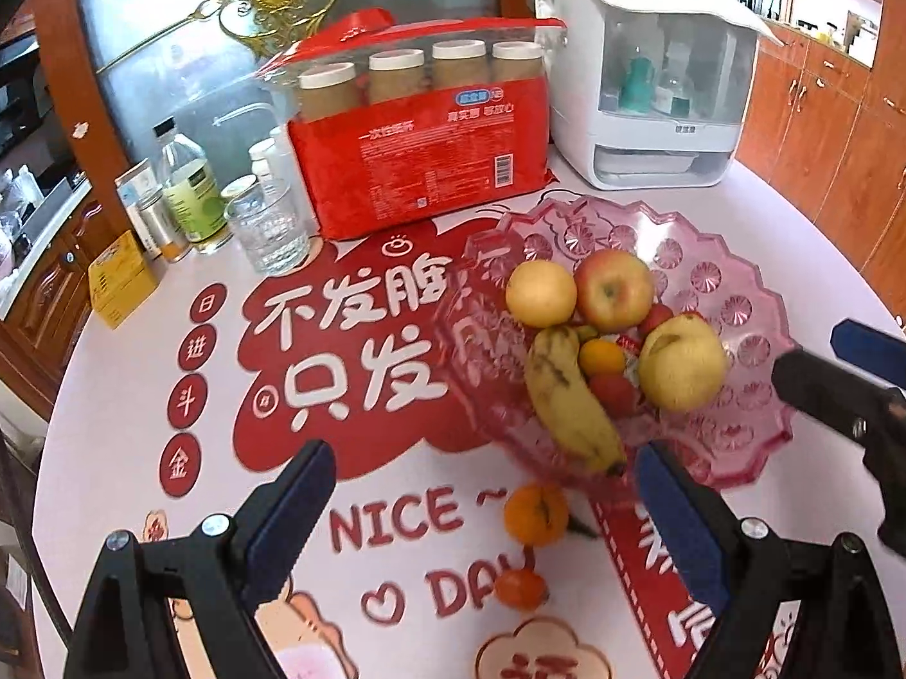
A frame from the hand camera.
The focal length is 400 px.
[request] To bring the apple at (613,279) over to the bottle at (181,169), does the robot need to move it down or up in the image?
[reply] up
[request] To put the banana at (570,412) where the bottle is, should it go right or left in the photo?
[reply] left
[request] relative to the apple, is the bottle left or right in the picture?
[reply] left
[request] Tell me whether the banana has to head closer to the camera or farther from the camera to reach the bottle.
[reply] farther
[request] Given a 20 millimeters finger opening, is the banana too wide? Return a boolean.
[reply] true
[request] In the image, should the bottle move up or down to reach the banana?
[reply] down
